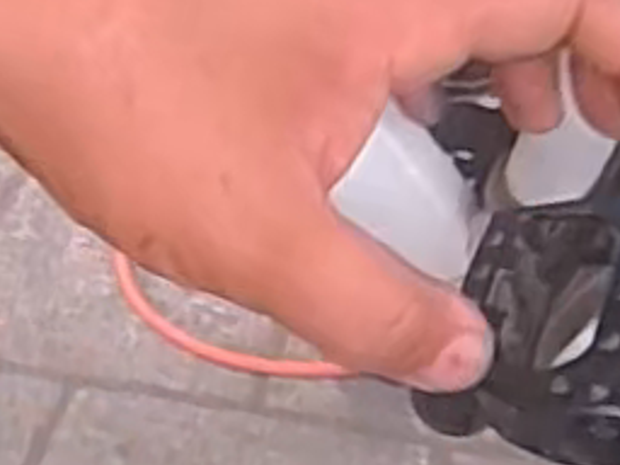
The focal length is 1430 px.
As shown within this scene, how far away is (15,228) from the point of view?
43.03 inches

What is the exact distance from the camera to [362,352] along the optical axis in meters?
0.316

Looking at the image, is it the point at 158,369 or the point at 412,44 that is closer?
the point at 412,44

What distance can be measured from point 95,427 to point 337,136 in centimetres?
65.2

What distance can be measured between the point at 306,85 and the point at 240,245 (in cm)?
3.7

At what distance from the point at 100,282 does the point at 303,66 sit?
0.751 metres

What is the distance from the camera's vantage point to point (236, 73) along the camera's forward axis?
0.298m

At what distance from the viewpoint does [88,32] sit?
0.294 meters

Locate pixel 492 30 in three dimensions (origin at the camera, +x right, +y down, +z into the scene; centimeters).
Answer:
(4.0, -4.4, 31.0)

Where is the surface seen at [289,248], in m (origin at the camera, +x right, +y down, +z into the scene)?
(-0.004, 0.003, 0.303)

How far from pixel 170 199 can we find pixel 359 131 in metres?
0.046

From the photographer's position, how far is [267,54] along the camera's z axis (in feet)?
0.978

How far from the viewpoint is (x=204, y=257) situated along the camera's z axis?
301 mm

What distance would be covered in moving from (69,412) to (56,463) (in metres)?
0.047

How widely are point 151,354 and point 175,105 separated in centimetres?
69.9

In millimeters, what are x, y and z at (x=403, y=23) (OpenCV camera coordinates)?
(20, -45, 307)

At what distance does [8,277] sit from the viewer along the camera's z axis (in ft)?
3.387

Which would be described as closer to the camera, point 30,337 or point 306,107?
point 306,107

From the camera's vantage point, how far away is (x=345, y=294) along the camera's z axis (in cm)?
31.0

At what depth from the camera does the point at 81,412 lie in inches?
36.98

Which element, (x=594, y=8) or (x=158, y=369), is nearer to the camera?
(x=594, y=8)
